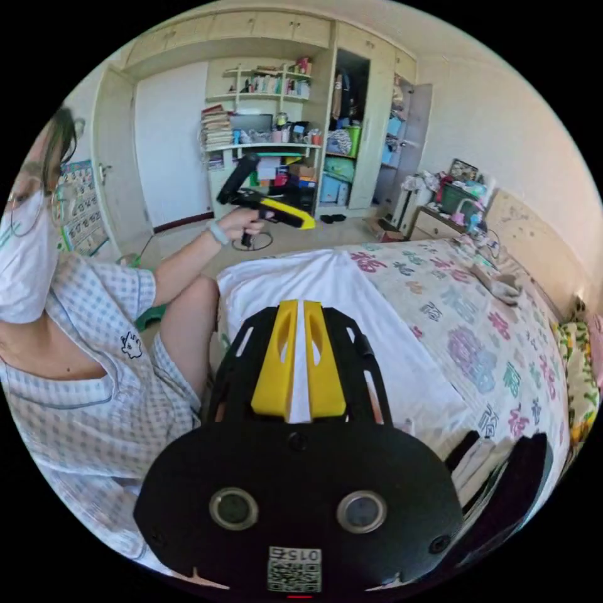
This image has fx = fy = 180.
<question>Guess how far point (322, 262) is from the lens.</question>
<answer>58 cm.</answer>
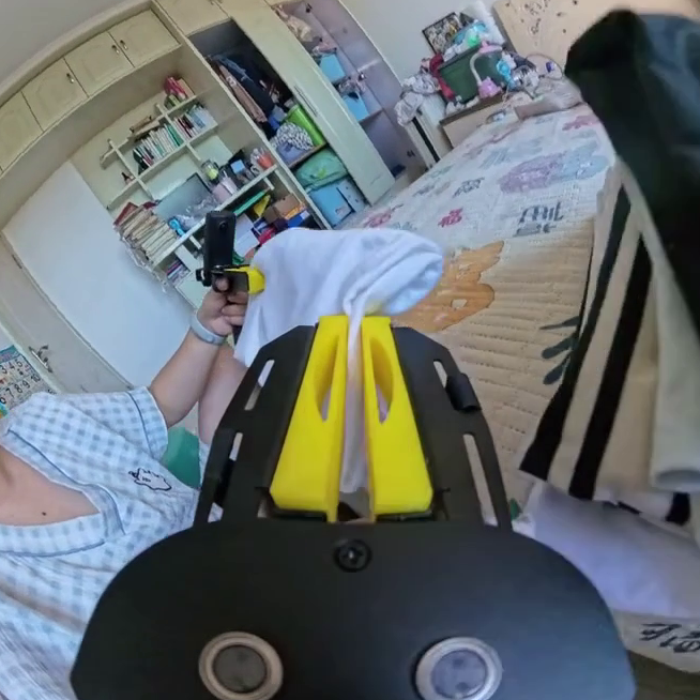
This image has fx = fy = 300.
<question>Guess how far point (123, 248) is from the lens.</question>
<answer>220 cm.</answer>
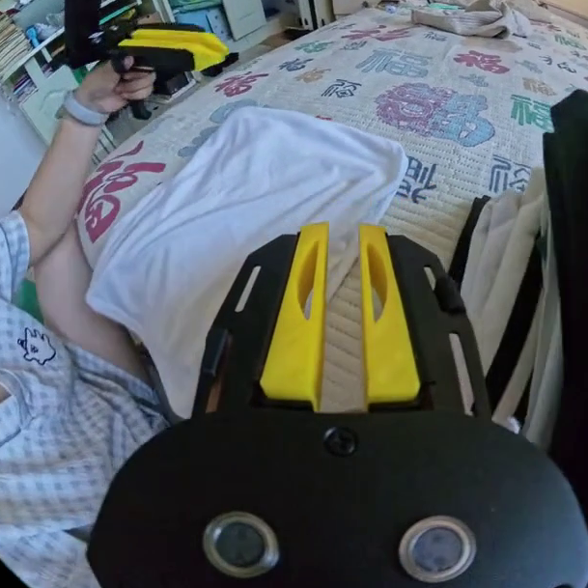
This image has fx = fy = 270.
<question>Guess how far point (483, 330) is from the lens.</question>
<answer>16 cm.</answer>
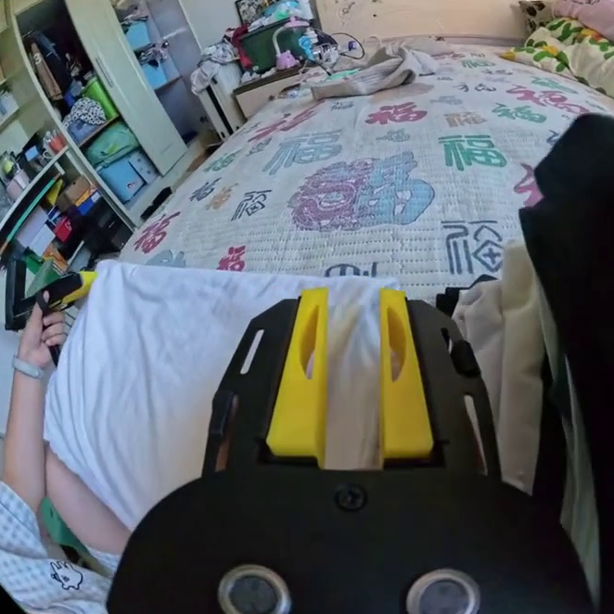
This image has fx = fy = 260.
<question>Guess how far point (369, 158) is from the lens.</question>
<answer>39 cm.</answer>
